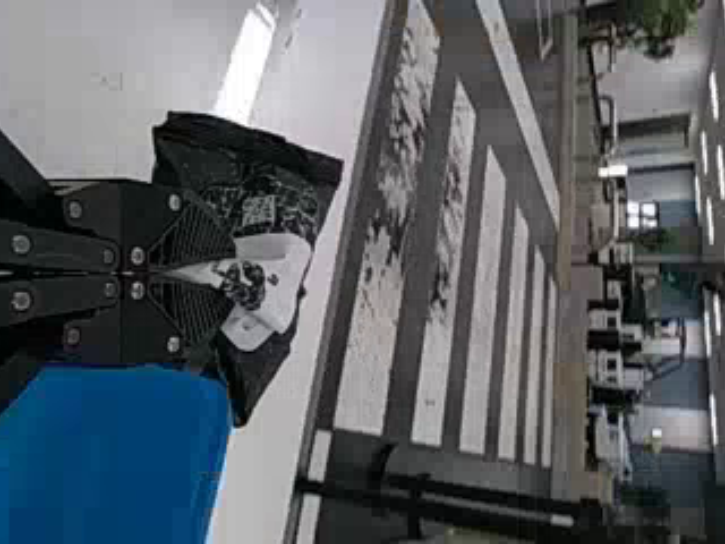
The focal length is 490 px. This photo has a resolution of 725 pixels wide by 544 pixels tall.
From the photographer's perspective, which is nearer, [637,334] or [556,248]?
[556,248]

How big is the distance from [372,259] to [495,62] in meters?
2.805

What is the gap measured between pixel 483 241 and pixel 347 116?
3.142 meters

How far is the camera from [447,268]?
2913 mm

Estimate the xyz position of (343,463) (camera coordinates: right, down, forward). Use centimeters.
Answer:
(-7.3, 74.1, 190.9)

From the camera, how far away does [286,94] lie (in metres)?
0.472

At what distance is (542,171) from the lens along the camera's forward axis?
5701mm

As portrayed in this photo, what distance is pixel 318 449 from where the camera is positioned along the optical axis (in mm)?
1762

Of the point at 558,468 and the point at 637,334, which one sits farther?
the point at 637,334

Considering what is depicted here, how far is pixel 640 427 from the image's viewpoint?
452.75 inches

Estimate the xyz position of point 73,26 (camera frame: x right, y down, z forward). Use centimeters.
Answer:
(-17.4, -14.9, 30.3)

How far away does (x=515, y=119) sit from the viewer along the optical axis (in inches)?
180.34

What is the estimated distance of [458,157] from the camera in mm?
3173

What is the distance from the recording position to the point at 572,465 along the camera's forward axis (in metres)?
6.072

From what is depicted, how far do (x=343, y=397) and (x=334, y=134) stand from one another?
1.506m

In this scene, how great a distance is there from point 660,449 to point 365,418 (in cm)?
1212.5

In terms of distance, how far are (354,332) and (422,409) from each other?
0.814m

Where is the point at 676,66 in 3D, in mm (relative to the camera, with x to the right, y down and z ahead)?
(6109, -4001, 9175)

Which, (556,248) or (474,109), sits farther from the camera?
(556,248)

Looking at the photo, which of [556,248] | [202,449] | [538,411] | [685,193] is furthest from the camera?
[685,193]

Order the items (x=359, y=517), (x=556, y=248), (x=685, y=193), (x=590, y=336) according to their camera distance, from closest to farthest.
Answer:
(x=359, y=517) < (x=556, y=248) < (x=590, y=336) < (x=685, y=193)

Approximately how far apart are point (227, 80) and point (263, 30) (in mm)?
76

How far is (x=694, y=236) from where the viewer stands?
1107.0 cm
